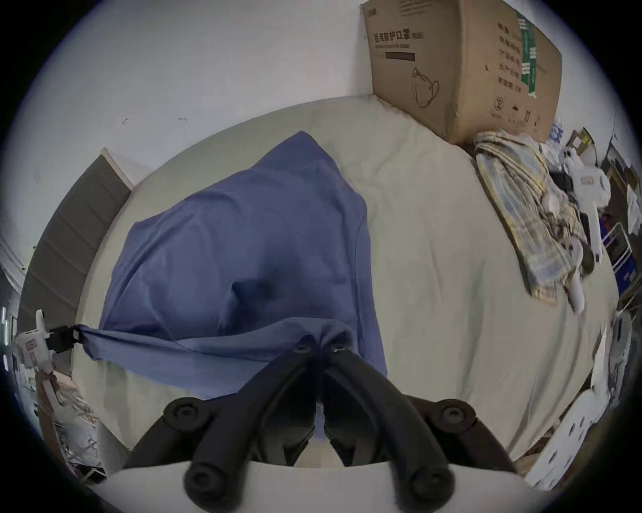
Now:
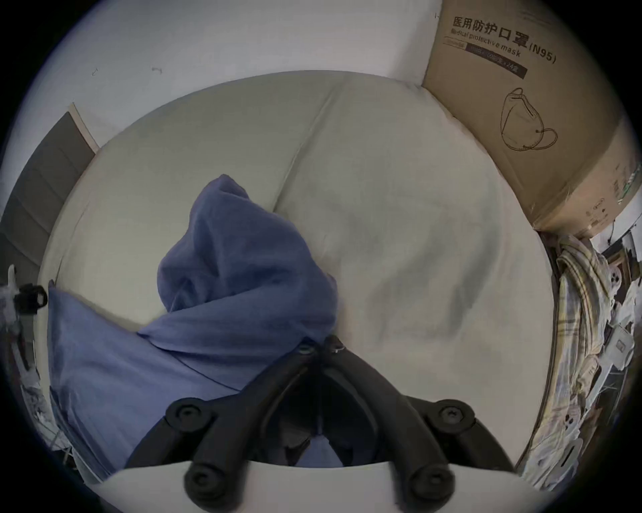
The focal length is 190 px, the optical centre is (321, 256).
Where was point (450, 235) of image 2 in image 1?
[372, 151]
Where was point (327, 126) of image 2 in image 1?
[310, 132]
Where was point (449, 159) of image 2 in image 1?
[377, 128]
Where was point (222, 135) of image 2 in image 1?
[257, 147]
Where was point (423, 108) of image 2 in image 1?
[368, 108]
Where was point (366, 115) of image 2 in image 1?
[330, 122]
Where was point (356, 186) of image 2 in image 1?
[326, 147]
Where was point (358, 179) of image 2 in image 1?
[327, 146]
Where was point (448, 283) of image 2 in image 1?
[372, 163]
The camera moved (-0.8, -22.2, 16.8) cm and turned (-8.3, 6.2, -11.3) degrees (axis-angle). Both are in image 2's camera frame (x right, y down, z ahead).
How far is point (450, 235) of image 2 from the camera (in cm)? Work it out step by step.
Same point in image 1: (372, 151)
Lens distortion: too large to triangulate
Depth ≈ 15.3 cm
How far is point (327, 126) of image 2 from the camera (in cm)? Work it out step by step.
Same point in image 1: (310, 132)
Lens distortion: too large to triangulate
Depth ≈ 21.9 cm
